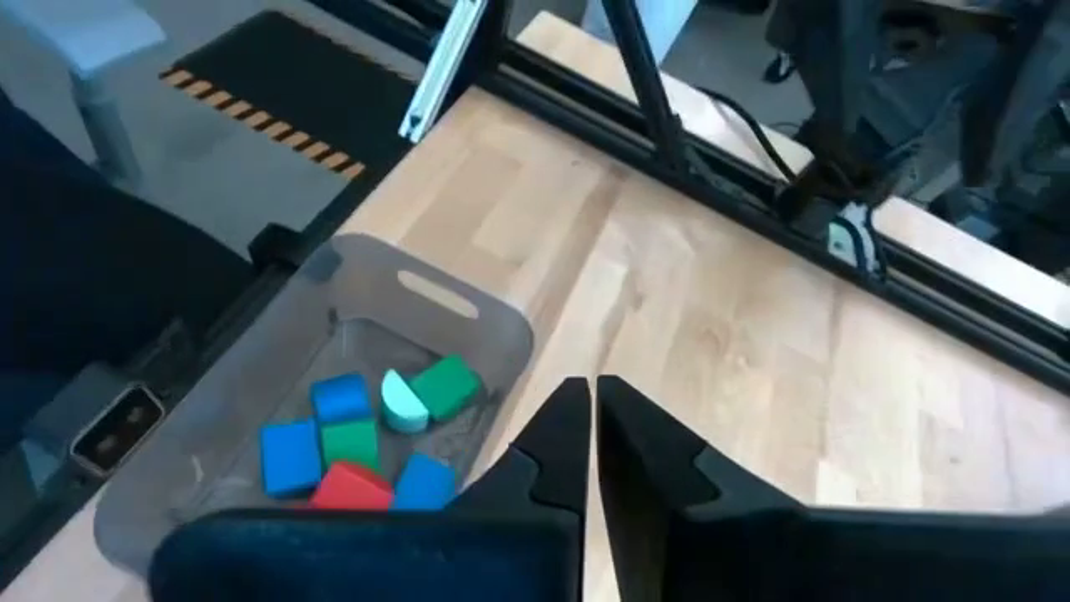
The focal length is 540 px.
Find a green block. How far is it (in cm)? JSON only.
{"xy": [443, 385], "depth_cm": 34.6}
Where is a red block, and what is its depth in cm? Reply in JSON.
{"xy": [355, 490], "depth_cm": 29.0}
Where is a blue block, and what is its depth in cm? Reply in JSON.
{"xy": [291, 465], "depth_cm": 29.6}
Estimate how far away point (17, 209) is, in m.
0.547
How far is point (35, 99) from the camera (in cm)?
118.7
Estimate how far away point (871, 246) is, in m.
0.538
